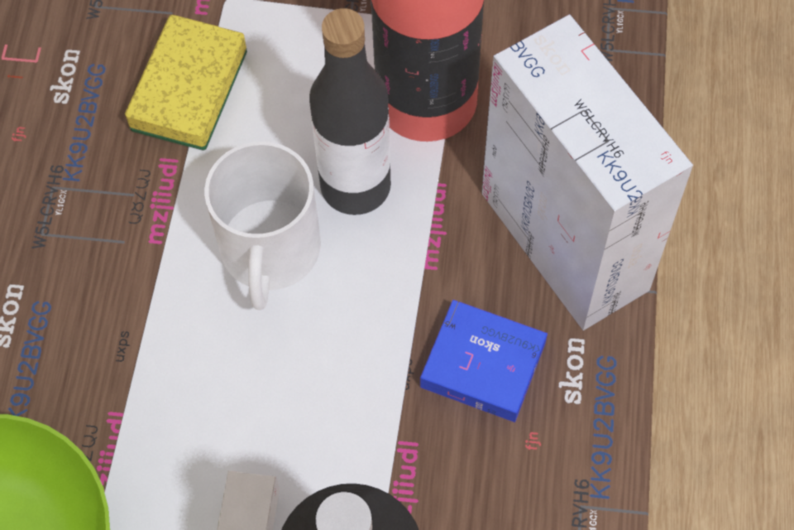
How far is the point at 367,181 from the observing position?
117.9cm

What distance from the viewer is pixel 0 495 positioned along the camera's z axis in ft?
3.675

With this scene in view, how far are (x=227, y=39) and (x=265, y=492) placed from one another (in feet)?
1.337

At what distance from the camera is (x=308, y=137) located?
1.259m

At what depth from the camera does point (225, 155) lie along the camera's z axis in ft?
3.745

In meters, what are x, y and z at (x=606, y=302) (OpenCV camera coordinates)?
(0.165, 0.030, 1.155)

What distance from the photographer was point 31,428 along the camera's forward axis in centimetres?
108.7

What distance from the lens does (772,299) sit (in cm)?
191.1

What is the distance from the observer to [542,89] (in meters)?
1.033

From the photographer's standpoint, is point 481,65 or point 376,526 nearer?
point 376,526

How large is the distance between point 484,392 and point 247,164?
26.0cm

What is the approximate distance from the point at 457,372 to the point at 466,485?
87mm

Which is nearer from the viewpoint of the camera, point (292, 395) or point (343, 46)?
point (343, 46)

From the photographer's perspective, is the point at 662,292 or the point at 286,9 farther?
the point at 662,292

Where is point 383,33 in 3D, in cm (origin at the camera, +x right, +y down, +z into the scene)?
(-1.1, -17.9, 113.8)

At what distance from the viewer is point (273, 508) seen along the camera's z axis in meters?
1.102

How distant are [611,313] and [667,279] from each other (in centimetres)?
76.0
